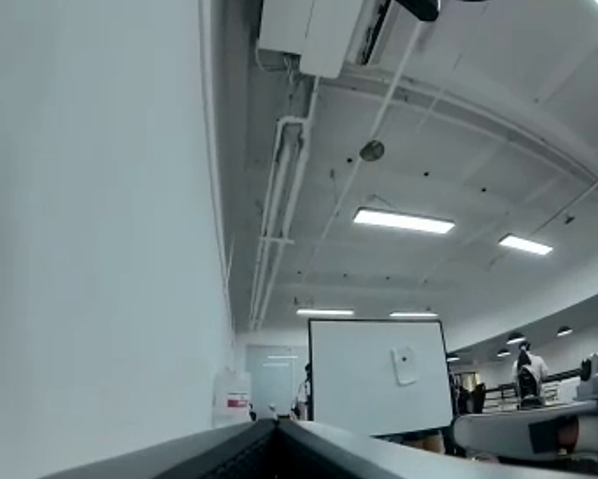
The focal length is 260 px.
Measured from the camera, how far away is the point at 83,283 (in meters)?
0.274

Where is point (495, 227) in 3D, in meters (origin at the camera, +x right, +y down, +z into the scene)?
(3.273, -0.327, 4.034)

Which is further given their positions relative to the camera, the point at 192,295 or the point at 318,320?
the point at 318,320

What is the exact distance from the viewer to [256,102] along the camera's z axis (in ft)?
7.821

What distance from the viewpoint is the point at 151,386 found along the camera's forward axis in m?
0.490

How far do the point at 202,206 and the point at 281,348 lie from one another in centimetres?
382.8

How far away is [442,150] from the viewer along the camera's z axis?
289.3 centimetres

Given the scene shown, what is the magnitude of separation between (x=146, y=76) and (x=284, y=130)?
1618mm

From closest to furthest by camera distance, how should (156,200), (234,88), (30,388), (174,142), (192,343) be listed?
1. (30,388)
2. (156,200)
3. (174,142)
4. (192,343)
5. (234,88)

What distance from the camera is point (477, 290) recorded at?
5.554m

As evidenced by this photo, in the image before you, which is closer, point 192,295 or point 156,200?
point 156,200

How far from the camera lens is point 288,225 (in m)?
2.559

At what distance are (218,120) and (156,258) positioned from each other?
4.785ft

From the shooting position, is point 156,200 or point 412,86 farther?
point 412,86

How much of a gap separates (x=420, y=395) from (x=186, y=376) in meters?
1.710

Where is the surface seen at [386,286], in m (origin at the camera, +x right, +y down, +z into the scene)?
(1.919, 0.982, 5.610)

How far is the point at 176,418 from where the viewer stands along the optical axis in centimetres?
66.3

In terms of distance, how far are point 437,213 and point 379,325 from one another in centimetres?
258.1

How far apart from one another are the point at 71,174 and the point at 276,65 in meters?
1.925

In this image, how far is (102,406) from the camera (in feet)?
0.910

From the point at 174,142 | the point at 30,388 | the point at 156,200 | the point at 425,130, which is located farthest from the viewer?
the point at 425,130

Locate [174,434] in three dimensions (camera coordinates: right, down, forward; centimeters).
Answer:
(-38.7, 60.2, 62.5)

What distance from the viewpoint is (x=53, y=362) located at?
0.194 m
